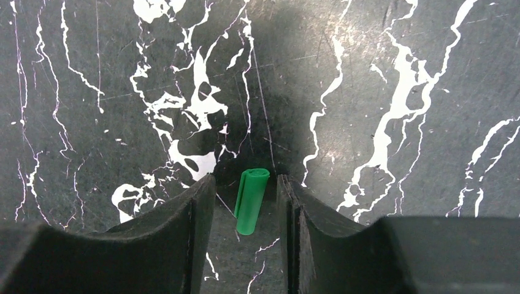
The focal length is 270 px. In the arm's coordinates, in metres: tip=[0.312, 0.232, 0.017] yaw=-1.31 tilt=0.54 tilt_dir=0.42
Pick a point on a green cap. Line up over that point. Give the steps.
Green cap: pixel (255, 176)
Going straight down, the gripper lands at: (245, 180)
Error right in the picture ≈ 0.005 m
Error up in the picture ≈ 0.004 m
Picture right, in the arm's axes = (cos(yaw), sin(yaw)) = (cos(-1.31), sin(-1.31)) = (0.258, -0.966)
Picture up, in the arm's axes = (-sin(yaw), cos(yaw)) = (0.966, 0.258)
Move = error right * picture right + error up * picture up = 0.005 * (0.258, -0.966) + 0.004 * (0.966, 0.258) = (0.005, -0.004) m
Target = tip + move = (0.312, 0.232) + (0.005, -0.004) = (0.317, 0.228) m
Length of the move = sqrt(0.005^2 + (-0.004)^2) = 0.006 m
Lined up before the move (within 0.02 m)? 0.006 < 0.02, so yes
